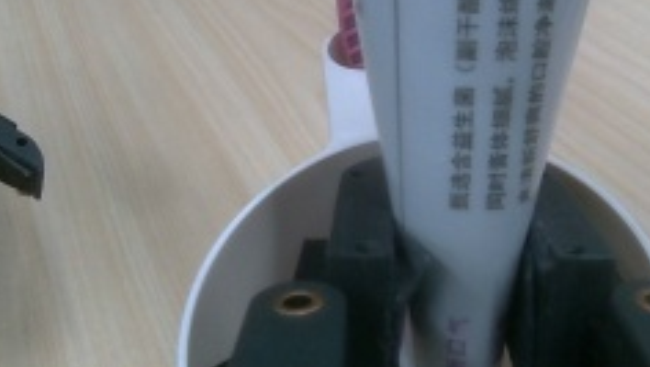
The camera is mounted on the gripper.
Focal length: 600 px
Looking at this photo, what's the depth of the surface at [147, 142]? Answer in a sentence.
The surface at [147, 142] lies at roughly 11.2 inches from the camera.
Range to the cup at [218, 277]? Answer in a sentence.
The z-distance from the camera to the cup at [218, 277] is 3.7 inches.
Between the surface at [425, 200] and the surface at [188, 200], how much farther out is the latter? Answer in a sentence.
Subtracting the depth of the surface at [425, 200] from that of the surface at [188, 200] gives 7.3 inches.
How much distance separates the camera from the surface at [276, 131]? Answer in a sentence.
Measured from the camera, the surface at [276, 131] is 10.8 inches away.
